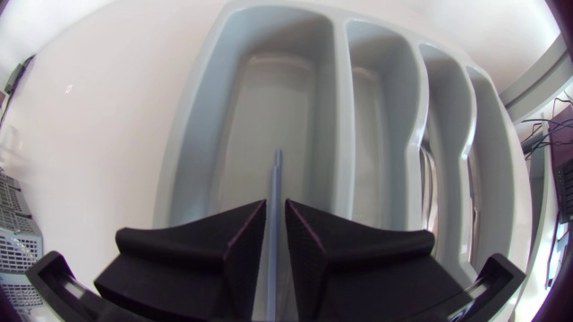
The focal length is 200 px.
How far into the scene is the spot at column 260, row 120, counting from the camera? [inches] Close to 6.1 in.
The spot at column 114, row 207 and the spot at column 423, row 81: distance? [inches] Around 10.5 in, point to point.
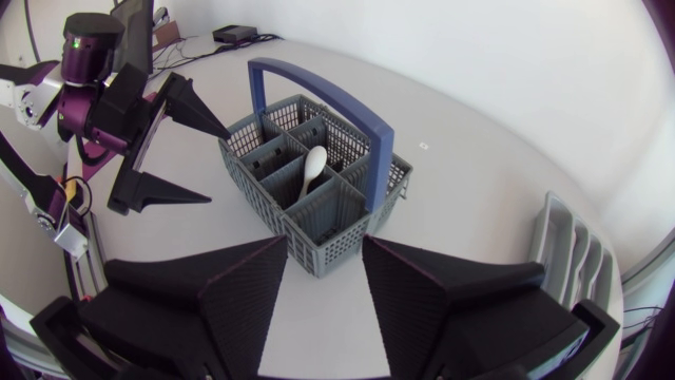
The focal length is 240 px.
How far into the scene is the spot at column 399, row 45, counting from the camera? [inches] Close to 24.7 in.
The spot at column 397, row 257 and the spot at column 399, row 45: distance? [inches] Around 28.2 in, point to point.
